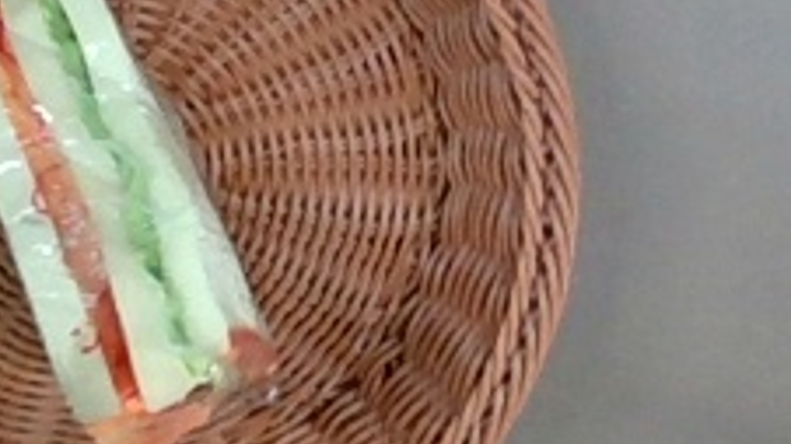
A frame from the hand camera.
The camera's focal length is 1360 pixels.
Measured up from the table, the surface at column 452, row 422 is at 2 inches.
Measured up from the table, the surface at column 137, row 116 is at 3 inches.
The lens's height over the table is 17 inches.
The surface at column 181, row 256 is 4 inches above the table.
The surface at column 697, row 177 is 0 inches above the table.
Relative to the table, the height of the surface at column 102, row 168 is 3 inches.
